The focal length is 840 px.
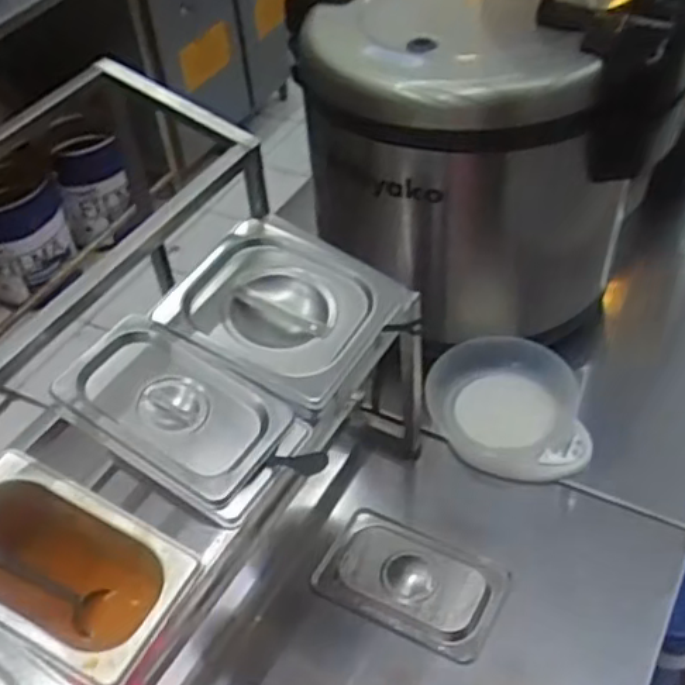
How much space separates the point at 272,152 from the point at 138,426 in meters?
2.270

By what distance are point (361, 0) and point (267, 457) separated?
55.2 centimetres

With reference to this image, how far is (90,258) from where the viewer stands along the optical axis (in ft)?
8.570

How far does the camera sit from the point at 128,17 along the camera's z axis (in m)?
2.356

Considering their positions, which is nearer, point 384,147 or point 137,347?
point 137,347

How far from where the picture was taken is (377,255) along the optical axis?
0.971m

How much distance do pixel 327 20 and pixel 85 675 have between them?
2.432 ft

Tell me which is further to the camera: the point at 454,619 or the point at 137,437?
the point at 454,619

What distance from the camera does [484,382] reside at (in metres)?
0.936

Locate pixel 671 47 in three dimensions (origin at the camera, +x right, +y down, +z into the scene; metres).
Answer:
(0.293, -0.263, 0.768)

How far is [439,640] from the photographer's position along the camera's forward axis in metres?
0.781

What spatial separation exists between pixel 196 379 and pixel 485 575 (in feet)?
1.152

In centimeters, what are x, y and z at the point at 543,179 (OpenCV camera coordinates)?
(21.0, -17.0, 89.1)

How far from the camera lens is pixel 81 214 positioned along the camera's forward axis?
8.373 ft

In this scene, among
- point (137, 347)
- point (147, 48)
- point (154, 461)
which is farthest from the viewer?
point (147, 48)

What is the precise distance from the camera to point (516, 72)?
0.779m

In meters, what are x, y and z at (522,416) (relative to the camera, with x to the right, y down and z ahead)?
(0.193, 0.080, 0.911)

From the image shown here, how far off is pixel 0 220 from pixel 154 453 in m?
1.940

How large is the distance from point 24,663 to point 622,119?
691mm

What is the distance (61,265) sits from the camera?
97.33 inches

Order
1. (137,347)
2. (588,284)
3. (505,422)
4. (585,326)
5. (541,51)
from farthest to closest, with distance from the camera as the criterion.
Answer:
1. (588,284)
2. (585,326)
3. (505,422)
4. (541,51)
5. (137,347)

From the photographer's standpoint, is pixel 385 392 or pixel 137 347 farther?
pixel 385 392

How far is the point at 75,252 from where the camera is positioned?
254.6cm
